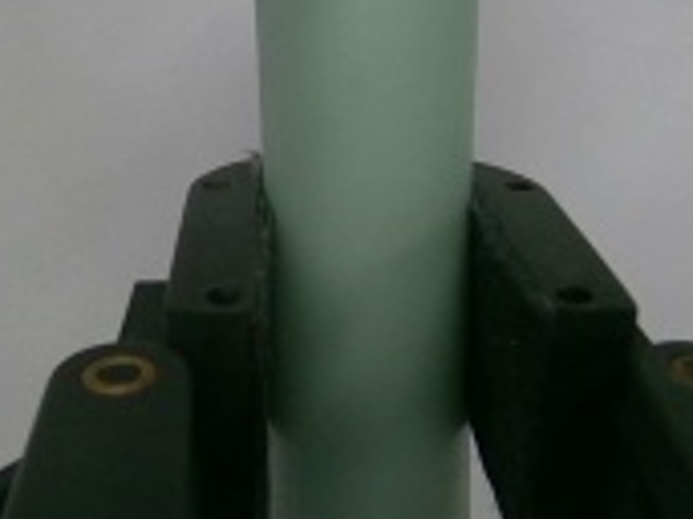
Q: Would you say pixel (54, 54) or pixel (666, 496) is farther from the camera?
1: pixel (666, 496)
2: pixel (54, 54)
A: 2: pixel (54, 54)
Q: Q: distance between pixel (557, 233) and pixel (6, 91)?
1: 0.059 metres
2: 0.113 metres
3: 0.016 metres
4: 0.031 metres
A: 2: 0.113 metres
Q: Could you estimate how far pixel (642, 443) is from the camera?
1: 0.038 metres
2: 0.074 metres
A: 2: 0.074 metres
